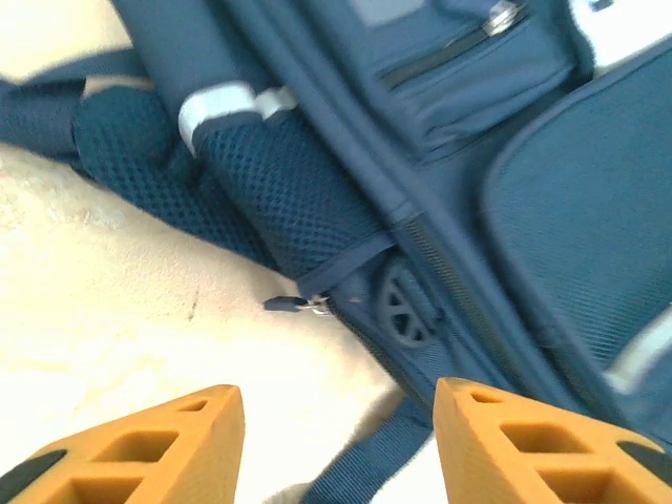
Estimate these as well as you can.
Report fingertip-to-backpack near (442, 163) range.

About 12.0 cm.

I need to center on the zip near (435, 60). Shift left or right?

It's right for the zip near (435, 60).

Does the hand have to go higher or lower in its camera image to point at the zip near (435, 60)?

Shift up.

